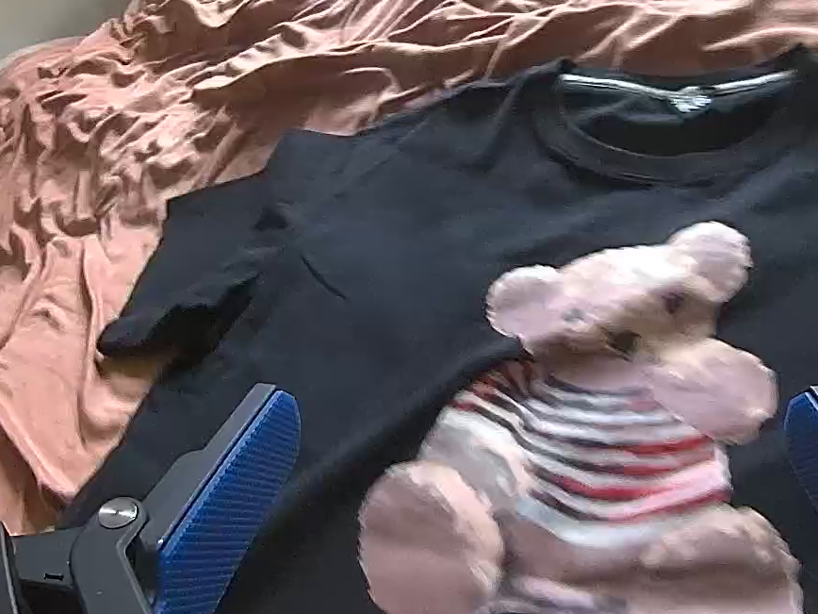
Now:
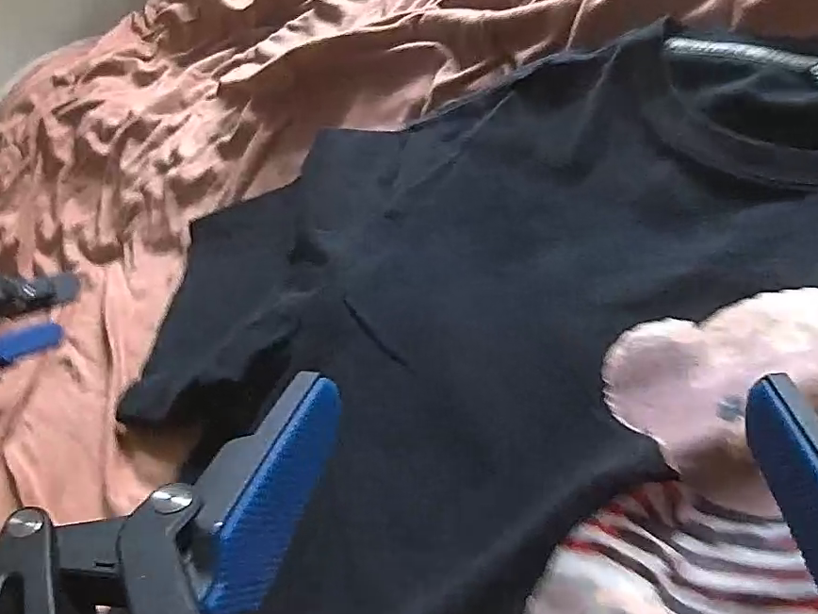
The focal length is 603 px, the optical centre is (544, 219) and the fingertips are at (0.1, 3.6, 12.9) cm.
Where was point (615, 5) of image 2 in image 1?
[526, 46]
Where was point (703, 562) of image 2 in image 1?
[547, 417]
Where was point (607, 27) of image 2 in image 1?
[518, 62]
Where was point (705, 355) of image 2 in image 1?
[561, 288]
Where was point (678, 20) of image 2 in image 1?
[573, 60]
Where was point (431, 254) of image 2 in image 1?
[369, 223]
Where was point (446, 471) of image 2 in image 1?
[368, 364]
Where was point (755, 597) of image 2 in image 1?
[584, 441]
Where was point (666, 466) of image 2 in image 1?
[524, 351]
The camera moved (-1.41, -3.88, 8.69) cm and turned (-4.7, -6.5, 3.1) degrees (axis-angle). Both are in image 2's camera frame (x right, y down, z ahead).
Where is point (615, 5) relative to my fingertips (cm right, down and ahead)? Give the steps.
In image 1: (526, 46)
Lens distortion: too large to triangulate
Depth ~ 31.9 cm
Right of the camera ~ 4.0 cm
Down from the camera ~ -11.9 cm
Offset = (right, down, depth) - fingertips = (4.0, -11.9, 31.9) - (0.1, 3.6, 12.9) = (3.9, -15.5, 19.0) cm
Between the fingers? no
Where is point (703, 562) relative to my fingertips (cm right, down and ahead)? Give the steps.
In image 1: (547, 417)
Lens distortion: too large to triangulate
Depth ~ 14.4 cm
Right of the camera ~ 4.4 cm
Down from the camera ~ 9.6 cm
Offset = (right, down, depth) - fingertips = (4.4, 9.6, 14.4) - (0.1, 3.6, 12.9) = (4.3, 6.0, 1.5) cm
Between the fingers? no
